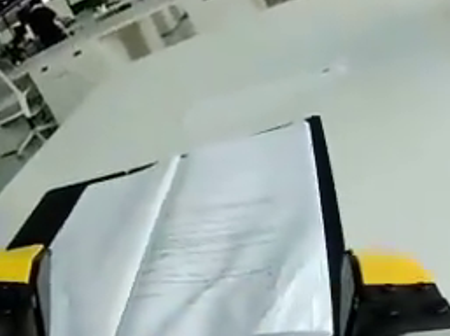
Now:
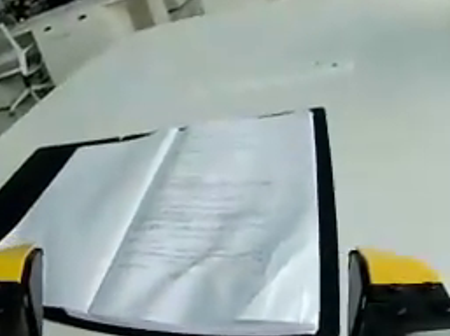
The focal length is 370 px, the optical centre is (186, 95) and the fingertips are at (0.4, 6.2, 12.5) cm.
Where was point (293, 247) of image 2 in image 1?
[301, 259]
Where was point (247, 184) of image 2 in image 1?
[252, 202]
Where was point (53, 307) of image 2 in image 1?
out of view
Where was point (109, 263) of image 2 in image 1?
[127, 295]
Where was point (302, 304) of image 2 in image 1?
[313, 312]
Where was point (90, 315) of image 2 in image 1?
out of view
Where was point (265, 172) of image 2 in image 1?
[268, 188]
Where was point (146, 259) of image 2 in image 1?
[162, 288]
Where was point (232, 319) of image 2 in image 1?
[248, 335]
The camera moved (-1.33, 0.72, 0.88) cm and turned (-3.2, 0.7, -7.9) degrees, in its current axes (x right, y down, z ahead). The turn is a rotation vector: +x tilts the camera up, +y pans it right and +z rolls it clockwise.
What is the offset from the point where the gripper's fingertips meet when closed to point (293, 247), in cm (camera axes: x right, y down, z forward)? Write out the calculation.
Match in image 1: (301, 259)
Lens distortion: large, but it mostly cancels out here
Without the rotation = (301, 259) rotated by (3.2, -0.7, 7.9) degrees = (272, 248)
Shift in x = 272 − 293 = -21 px
Pixels from centre = 272 − 186 = 86 px
Depth = (focal length × move right − pixels from centre × move ahead) ÷ shift = (370 × (-1.33) − 86 × 0.88) ÷ (-21) = (-492.1 − 75.68) ÷ (-21) = -567.78 ÷ (-21) = 27.0 cm
Right of the camera ≈ 8.5 cm
Down from the camera ≈ 12.2 cm
Offset = (right, down, depth) − fingertips = (8.5, 12.2, 27.0) − (0.4, 6.2, 12.5) = (8.1, 6.0, 14.5) cm
Is that point where the fingertips would close? no
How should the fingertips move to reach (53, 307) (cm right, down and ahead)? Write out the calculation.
Match in image 1: out of view, so can't triangulate
Depth by eye ≈ 28.0 cm
Right of the camera ≈ -12.1 cm
Down from the camera ≈ 19.3 cm
Offset = (right, down, depth) − fingertips = (-12.1, 19.3, 28.0) − (0.4, 6.2, 12.5) = (-12.5, 13.1, 15.5) cm
Is that point where the fingertips would close? no
